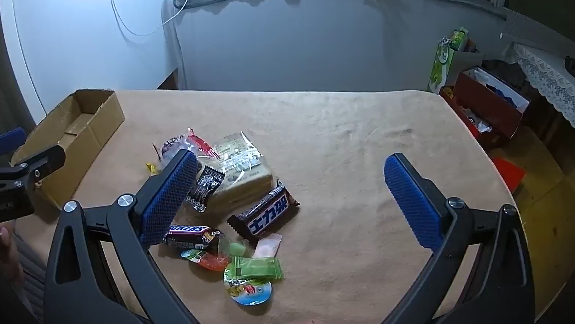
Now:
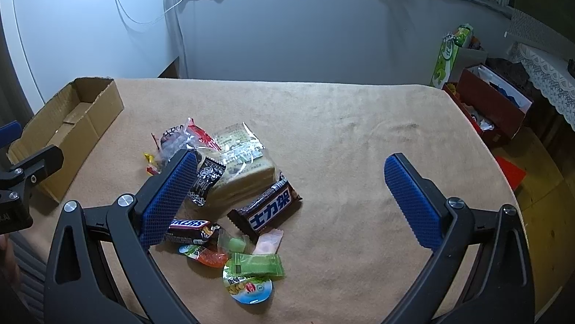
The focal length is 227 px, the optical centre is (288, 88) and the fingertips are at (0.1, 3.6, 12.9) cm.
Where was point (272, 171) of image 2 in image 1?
[270, 178]
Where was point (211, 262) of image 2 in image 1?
[212, 266]
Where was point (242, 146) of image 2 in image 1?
[240, 155]
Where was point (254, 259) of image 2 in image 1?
[253, 262]
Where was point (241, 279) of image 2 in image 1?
[241, 282]
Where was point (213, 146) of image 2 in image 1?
[213, 155]
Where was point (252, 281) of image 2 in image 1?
[252, 284]
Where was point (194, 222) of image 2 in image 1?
[195, 228]
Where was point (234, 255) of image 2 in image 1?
[235, 259]
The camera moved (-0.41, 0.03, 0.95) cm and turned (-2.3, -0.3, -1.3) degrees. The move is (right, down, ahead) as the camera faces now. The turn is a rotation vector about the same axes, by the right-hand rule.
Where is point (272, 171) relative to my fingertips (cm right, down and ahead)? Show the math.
Match in image 1: (270, 178)
Lens distortion: small
Corrected for the turn = (270, 178) rotated by (2.3, 0.3, 1.3) degrees = (270, 167)
Parallax in y = 167 - 171 = -4 px, too small to triangulate
Depth by eye ≈ 24.4 cm
Right of the camera ≈ -1.8 cm
Down from the camera ≈ 9.4 cm
Offset = (right, down, depth) - fingertips = (-1.8, 9.4, 24.4) - (0.1, 3.6, 12.9) = (-1.9, 5.8, 11.5) cm
Between the fingers? no
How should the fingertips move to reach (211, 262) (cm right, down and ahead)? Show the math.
Match in image 1: (212, 266)
Lens distortion: too large to triangulate
Depth by eye ≈ 15.0 cm
Right of the camera ≈ -7.0 cm
Down from the camera ≈ 15.7 cm
Offset = (right, down, depth) - fingertips = (-7.0, 15.7, 15.0) - (0.1, 3.6, 12.9) = (-7.1, 12.1, 2.1) cm
Between the fingers? no
